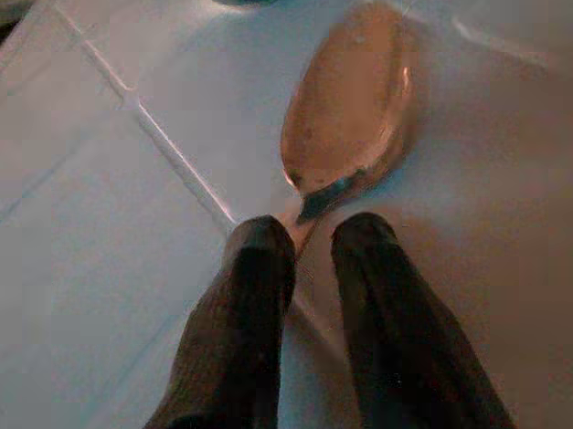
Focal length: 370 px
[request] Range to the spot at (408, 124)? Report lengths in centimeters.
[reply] Roughly 11.2 cm.
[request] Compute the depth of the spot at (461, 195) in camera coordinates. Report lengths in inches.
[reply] 3.8 in from the camera.
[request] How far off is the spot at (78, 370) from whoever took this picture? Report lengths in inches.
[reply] That's 4.2 in.
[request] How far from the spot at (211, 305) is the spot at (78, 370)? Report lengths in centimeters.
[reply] Just about 6.7 cm.
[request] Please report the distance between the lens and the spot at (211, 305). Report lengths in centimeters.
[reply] Somewhere near 6.8 cm.
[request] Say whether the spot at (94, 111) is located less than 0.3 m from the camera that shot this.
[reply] Yes
